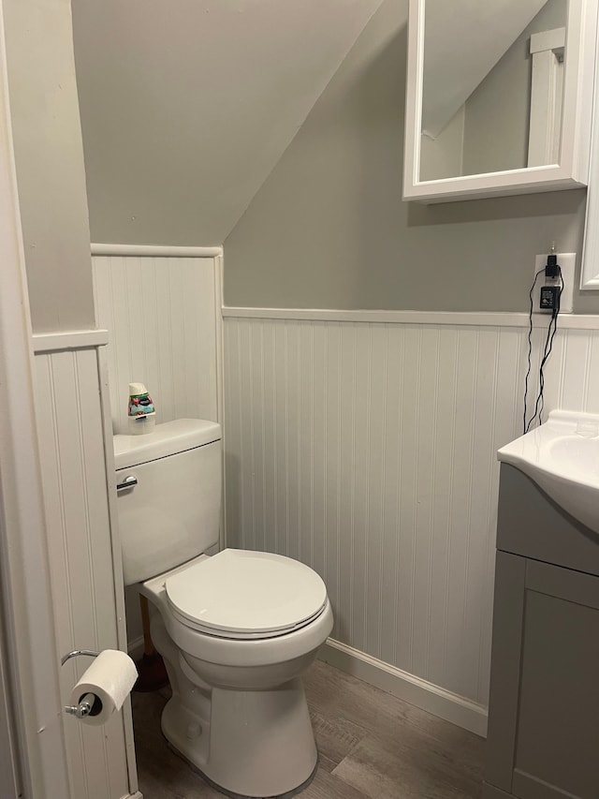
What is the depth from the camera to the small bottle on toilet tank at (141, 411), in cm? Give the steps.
Edge pixels: (139, 383), (139, 434)
Real size across the line of sight ≈ 14.6 cm
Size in the image = 434 - 383 = 51 px
Focal length ≈ 650 px
Distance = focal length × real size / size in the image = 650 × 14.6 / 51 = 186.1 cm
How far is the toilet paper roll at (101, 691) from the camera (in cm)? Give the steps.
Edge pixels: (125, 652), (82, 720)
Real size across the line of sight ≈ 9.1 cm
Size in the image = √((125 - 82)² + (720 - 652)²) = 80 px
Distance = focal length × real size / size in the image = 650 × 9.1 / 80 = 73.9 cm
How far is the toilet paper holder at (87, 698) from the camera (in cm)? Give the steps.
Edge pixels: (79, 649), (80, 718)
Real size across the line of sight ≈ 7.8 cm
Size in the image = √((80 - 79)² + (718 - 649)²) = 69 px
Distance = focal length × real size / size in the image = 650 × 7.8 / 69 = 73.5 cm
